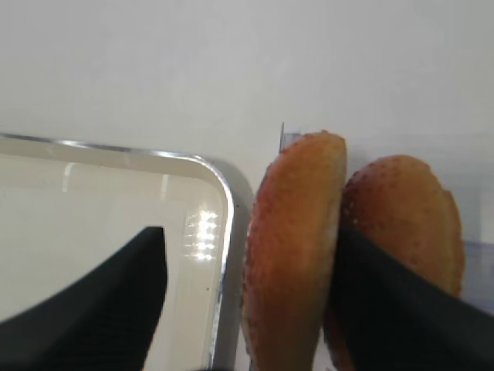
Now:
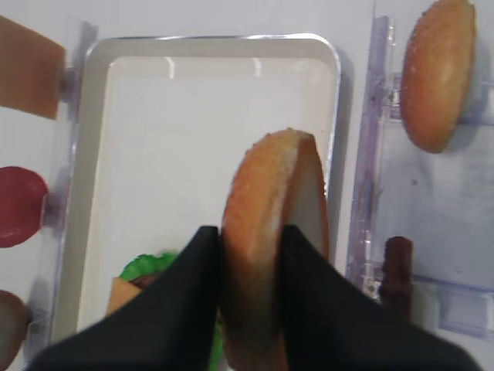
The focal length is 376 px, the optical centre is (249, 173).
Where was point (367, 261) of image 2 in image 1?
out of view
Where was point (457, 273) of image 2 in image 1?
out of view
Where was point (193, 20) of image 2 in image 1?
[21, 101]
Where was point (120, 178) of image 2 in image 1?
out of view
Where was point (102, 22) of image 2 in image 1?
out of view
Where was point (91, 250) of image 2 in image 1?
out of view
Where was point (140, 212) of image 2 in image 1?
out of view
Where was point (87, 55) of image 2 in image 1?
out of view
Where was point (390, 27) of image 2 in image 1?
hidden
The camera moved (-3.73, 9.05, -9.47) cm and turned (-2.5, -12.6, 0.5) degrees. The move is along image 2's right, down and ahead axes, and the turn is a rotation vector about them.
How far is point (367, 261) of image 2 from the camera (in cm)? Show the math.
Same point in image 1: out of view, so can't triangulate
Estimated depth ≈ 29.3 cm
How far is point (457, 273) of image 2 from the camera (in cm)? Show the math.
Same point in image 1: out of view, so can't triangulate
Estimated depth ≈ 27.1 cm
